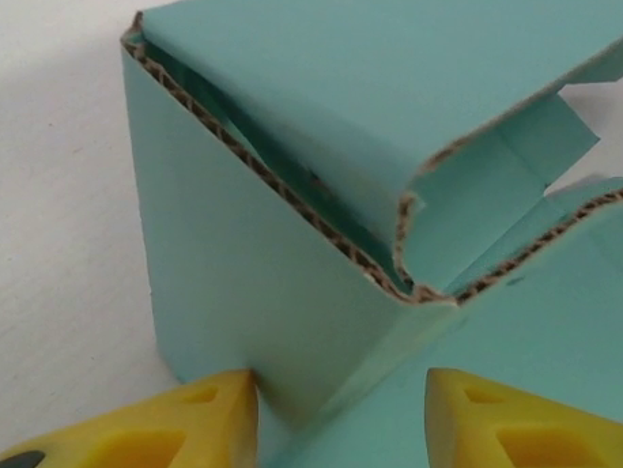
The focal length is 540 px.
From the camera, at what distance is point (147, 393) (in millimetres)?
136

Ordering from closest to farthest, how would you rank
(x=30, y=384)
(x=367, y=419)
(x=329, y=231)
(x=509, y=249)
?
(x=329, y=231), (x=30, y=384), (x=367, y=419), (x=509, y=249)

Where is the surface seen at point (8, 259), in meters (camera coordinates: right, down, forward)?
(-0.077, 0.006, 0.137)

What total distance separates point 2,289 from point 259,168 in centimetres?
10.1

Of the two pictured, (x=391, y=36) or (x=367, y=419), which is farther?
(x=367, y=419)

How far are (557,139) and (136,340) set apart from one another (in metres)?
0.177

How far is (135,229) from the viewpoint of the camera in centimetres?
15.0

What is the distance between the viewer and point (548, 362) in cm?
17.3

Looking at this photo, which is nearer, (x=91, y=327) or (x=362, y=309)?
(x=362, y=309)

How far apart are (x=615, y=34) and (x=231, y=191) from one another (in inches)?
2.46

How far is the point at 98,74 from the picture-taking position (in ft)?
0.539

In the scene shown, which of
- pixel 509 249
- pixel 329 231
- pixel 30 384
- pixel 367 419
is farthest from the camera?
pixel 509 249

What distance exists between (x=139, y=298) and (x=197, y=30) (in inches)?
3.64

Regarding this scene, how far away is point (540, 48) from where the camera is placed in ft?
0.242

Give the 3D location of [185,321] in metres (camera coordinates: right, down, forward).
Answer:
(-0.026, 0.018, 0.110)

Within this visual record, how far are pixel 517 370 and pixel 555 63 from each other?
122 millimetres

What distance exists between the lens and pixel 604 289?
19.1cm

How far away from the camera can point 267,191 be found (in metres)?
0.063

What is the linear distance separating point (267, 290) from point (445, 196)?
0.399 ft

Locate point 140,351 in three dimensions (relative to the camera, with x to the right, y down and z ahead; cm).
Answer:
(-4.4, 3.0, 13.9)

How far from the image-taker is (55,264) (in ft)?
0.460

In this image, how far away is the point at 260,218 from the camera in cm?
6.7

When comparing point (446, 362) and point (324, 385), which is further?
point (446, 362)
